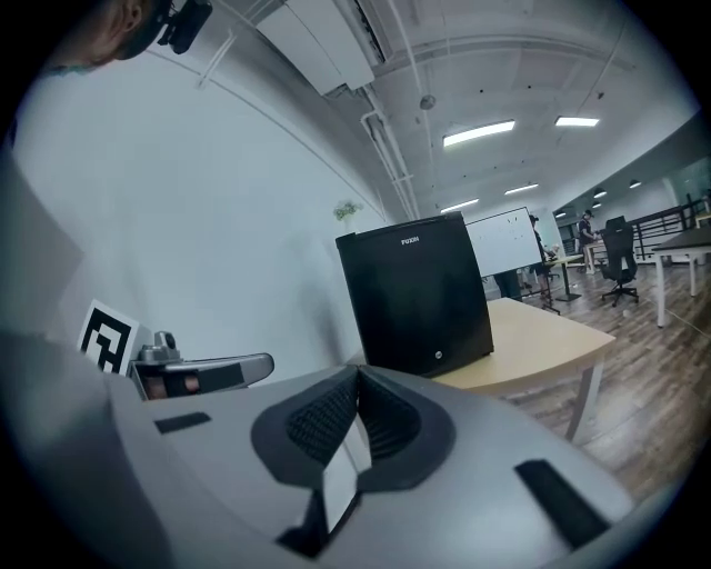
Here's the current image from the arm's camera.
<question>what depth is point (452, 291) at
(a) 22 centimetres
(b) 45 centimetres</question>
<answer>b</answer>
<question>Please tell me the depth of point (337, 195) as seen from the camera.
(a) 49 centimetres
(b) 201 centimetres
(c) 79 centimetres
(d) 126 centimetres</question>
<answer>d</answer>
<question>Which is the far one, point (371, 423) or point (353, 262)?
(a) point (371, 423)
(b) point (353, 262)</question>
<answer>b</answer>
